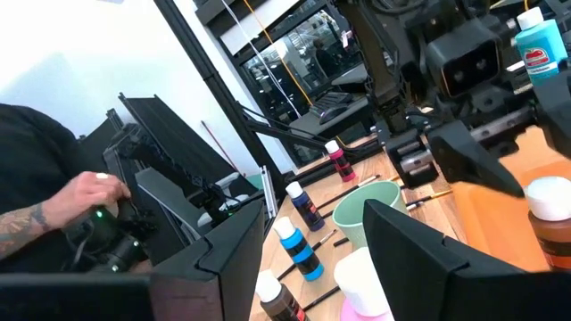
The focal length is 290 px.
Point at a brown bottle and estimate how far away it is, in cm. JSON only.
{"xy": [548, 191], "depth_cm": 21.2}
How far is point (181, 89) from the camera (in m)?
3.359
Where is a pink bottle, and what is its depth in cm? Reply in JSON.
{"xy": [343, 168], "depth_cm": 68.6}
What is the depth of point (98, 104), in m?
3.049
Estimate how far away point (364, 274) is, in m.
0.145
